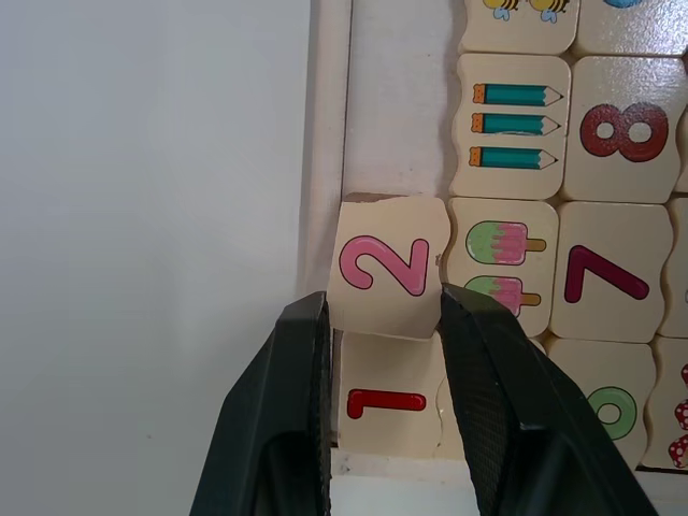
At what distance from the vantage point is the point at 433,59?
0.11 meters

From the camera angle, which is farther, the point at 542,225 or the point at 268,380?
the point at 542,225

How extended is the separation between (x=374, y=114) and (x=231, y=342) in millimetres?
74

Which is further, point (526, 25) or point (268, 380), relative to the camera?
point (526, 25)

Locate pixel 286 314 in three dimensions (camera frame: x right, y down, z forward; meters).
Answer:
(-0.011, 0.012, 0.084)

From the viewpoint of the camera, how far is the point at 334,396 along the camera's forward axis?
0.12 m

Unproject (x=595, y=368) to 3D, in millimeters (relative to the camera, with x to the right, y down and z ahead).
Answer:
(66, 29, 110)

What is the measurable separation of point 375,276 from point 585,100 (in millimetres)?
68

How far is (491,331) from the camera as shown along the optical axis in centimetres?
7.4

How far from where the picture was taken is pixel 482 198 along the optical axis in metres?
0.11

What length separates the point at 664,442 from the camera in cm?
11.2

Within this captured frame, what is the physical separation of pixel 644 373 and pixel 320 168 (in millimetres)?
101

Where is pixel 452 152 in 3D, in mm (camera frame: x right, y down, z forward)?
(28, -27, 109)

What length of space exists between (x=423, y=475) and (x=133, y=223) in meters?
0.11

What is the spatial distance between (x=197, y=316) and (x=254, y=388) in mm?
58

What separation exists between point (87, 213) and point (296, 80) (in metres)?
0.07

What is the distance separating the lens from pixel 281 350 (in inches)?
2.87

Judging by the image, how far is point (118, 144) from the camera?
0.12m

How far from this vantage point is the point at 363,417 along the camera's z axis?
117 mm

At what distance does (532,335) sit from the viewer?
0.363ft
